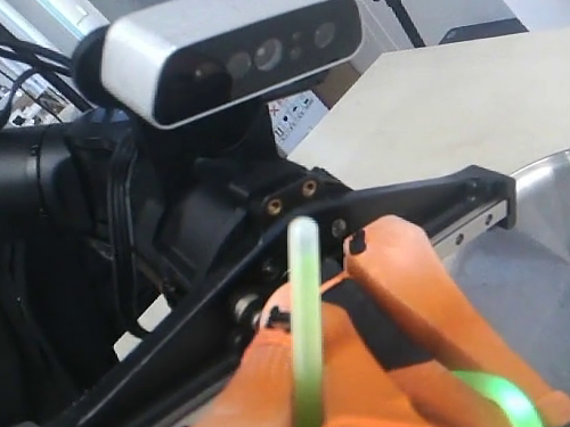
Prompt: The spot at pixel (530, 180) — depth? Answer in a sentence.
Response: The scene depth at the spot at pixel (530, 180) is 20.1 inches.

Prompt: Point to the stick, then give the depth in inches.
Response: (306, 351), 3.5 inches

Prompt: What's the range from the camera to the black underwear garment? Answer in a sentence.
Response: The camera can't see the black underwear garment from here.

